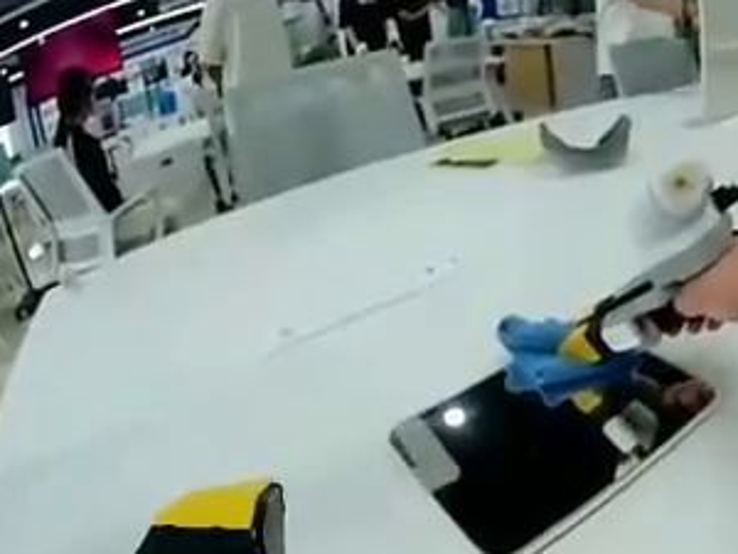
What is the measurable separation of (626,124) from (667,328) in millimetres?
668

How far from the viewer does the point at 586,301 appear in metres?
0.522

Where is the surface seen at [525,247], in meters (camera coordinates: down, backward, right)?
(-0.039, -0.666, 0.205)

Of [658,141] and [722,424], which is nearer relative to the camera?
[722,424]

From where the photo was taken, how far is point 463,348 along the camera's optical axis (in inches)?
20.02

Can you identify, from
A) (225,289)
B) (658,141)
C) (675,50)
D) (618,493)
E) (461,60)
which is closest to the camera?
(618,493)

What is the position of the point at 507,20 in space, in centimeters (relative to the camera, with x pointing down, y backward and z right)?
(-287.1, -521.3, 140.1)

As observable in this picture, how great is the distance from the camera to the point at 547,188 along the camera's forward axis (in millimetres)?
842

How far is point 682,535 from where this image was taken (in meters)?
0.260

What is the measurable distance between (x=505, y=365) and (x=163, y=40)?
6969 mm

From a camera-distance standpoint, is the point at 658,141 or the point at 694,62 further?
the point at 694,62

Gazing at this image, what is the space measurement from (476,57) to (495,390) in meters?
3.144

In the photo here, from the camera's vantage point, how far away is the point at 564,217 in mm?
718

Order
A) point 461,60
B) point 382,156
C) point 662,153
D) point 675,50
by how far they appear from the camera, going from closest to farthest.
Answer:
1. point 662,153
2. point 382,156
3. point 675,50
4. point 461,60

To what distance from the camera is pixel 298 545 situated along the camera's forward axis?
1.148 ft

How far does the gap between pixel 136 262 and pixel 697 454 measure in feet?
3.349

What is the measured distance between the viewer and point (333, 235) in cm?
86.4

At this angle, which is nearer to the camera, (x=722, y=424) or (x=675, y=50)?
(x=722, y=424)

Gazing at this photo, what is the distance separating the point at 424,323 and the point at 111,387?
41.4 cm

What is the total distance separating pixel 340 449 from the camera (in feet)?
1.411

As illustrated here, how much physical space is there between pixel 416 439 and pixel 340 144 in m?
0.952

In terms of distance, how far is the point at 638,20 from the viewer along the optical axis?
4.686 feet

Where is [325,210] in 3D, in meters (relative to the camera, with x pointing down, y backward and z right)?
(-0.123, -0.989, -0.084)
